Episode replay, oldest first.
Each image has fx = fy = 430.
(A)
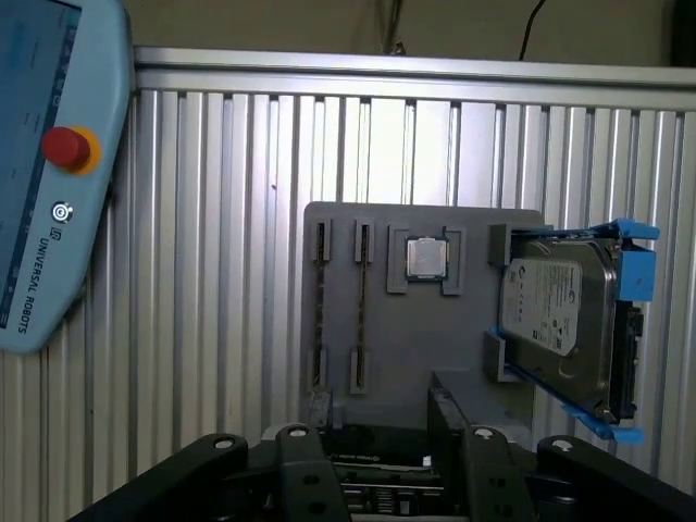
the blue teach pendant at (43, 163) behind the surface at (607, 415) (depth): 0.102 meters
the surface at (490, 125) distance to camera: 0.373 meters
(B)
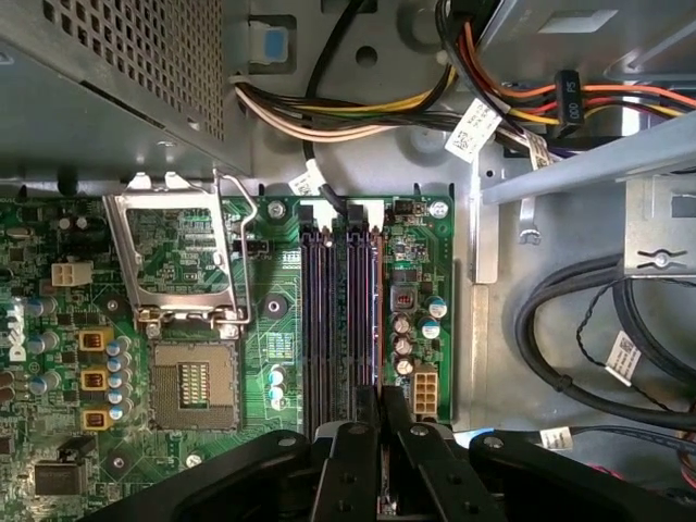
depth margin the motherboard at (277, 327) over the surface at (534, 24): 0.067 meters
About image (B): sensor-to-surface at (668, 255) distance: 0.148 meters
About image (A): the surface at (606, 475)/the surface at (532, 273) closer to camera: The surface at (606, 475)
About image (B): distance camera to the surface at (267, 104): 0.178 meters
